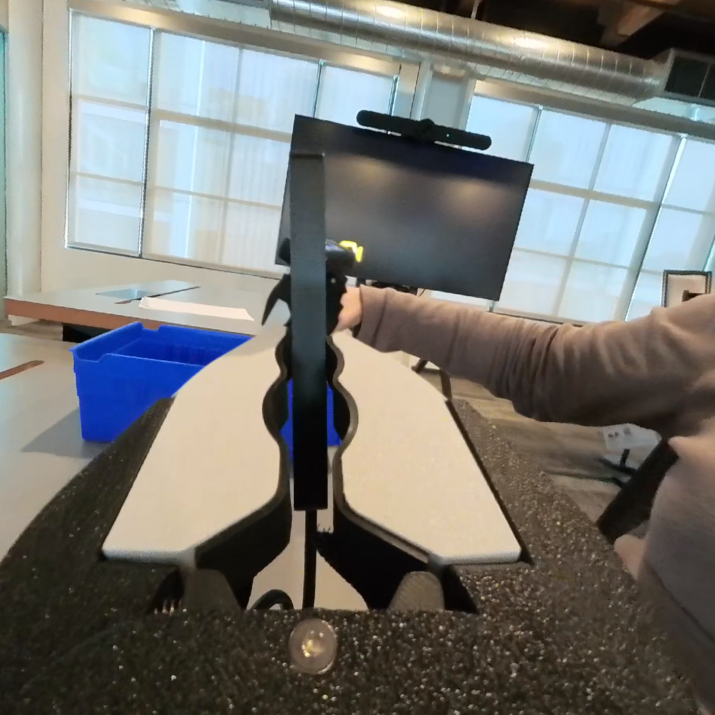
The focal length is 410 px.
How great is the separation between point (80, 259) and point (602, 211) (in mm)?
5267

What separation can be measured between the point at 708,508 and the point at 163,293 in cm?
135.0

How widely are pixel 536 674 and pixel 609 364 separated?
17.52 inches

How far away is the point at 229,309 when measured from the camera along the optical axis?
116.6 cm

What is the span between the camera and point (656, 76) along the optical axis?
3532mm

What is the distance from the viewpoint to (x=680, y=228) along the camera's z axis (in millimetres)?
4645

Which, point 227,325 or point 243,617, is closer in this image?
point 243,617

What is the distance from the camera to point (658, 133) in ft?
14.43

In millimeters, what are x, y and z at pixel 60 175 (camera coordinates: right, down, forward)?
(-2830, -1713, 3588)

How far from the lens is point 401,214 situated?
286.9 cm

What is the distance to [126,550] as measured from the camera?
0.06m

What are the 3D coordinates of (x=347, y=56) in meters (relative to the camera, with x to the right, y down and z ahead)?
(-0.135, -2.745, 3.808)

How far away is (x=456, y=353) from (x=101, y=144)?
454.3 centimetres

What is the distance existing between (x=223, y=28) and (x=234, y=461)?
15.561 feet

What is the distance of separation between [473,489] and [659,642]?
0.03 metres

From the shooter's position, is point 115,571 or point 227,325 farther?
point 227,325

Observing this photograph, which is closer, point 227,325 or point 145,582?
point 145,582

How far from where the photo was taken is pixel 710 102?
362.7 cm

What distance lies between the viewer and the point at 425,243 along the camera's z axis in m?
2.95

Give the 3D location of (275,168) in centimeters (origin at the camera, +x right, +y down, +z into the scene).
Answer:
(-84.8, -185.1, 398.6)

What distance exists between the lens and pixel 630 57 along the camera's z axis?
3.50m
